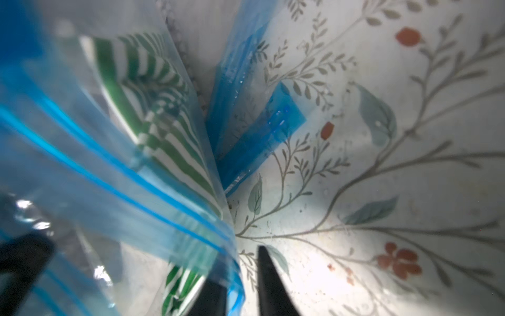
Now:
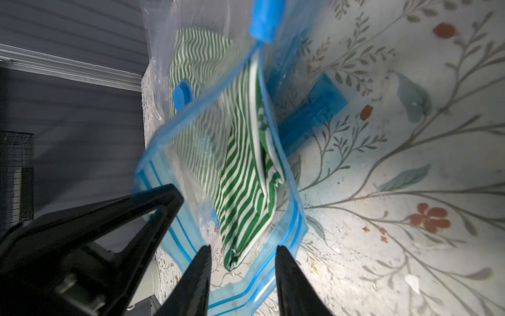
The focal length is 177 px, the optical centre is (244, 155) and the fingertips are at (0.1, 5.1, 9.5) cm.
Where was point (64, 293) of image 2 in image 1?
out of view
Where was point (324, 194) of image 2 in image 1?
[287, 223]
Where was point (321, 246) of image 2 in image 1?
[285, 281]
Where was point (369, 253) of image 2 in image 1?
[335, 295]
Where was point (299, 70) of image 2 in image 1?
[256, 78]
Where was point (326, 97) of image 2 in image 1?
[284, 111]
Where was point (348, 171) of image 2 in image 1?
[310, 197]
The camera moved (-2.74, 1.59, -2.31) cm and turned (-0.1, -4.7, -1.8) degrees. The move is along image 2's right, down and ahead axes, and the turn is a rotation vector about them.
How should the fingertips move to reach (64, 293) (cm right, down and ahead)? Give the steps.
Same point in image 1: out of view, so can't triangulate
Depth by eye ~ 8.3 cm
Right of the camera ~ -8.5 cm
Down from the camera ~ 6.1 cm
From the fingertips = (right, down, depth) - fingertips = (-8.5, 6.1, 8.3) - (0.1, 5.1, 9.5) = (-8.6, 1.0, -1.2) cm
Between the fingers? no
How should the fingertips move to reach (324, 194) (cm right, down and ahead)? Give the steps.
Same point in image 1: (287, 223)
Lens distortion: small
Without the rotation = (287, 223) rotated by (0.1, 4.7, 1.8) degrees = (300, 226)
Disparity in y = 226 - 194 = 32 px
Pixels from centre = 226 - 155 = 71 px
Depth = (focal length * move down - pixels from centre * move ahead) / disparity = (177 * 1.59 - 71 * (-2.31)) / 32 = (281.43 - (-164.01)) / 32 = 445.44 / 32 = 13.9 cm
Right of the camera ~ 6.3 cm
Down from the camera ~ 2.9 cm
From the fingertips = (right, down, depth) - fingertips = (6.3, 2.9, 13.9) - (0.1, 5.1, 9.5) = (6.2, -2.2, 4.4) cm
Between the fingers? no
